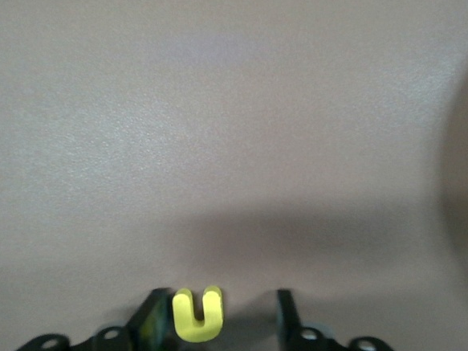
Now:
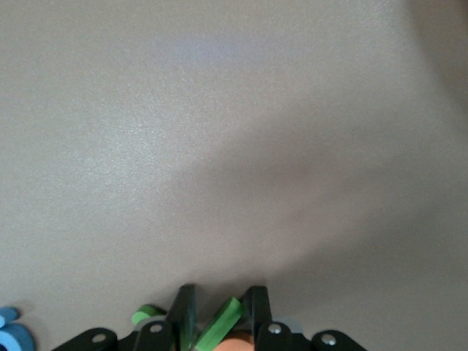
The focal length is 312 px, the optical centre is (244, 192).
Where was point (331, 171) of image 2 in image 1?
[333, 274]
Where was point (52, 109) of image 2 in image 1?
[101, 122]
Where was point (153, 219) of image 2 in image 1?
[154, 258]
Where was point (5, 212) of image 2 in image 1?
[10, 198]
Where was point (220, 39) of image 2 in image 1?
[279, 123]
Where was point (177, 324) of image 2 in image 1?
on the gripper
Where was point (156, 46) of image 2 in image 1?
[220, 106]
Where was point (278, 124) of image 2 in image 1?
[302, 215]
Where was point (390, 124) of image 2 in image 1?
[397, 251]
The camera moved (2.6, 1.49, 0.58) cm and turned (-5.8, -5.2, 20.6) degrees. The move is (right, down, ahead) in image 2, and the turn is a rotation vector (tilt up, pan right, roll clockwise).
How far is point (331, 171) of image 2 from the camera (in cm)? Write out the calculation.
Match in image 1: (333, 274)
Lens distortion: small
Corrected for the turn = (333, 274) rotated by (5.8, 5.2, -20.6) degrees = (381, 202)
Parallax in x = 381 - 331 = 50 px
Pixels from centre = 381 - 244 = 137 px
Depth = (focal length * move right - pixels from centre * move ahead) / parallax = (312 * 2.6 - 137 * 0.58) / 50 = (811.2 - 79.46) / 50 = 731.74 / 50 = 14.6 cm
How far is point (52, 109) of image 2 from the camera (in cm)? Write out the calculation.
Match in image 1: (101, 122)
Lens distortion: small
Corrected for the turn = (101, 122) rotated by (5.8, 5.2, -20.6) degrees = (111, 142)
Parallax in x = 111 - 52 = 59 px
Pixels from centre = 111 - 244 = -133 px
Depth = (focal length * move right - pixels from centre * move ahead) / parallax = (312 * 2.6 - (-133) * 0.58) / 59 = (811.2 - (-77.14)) / 59 = 888.34 / 59 = 15.1 cm
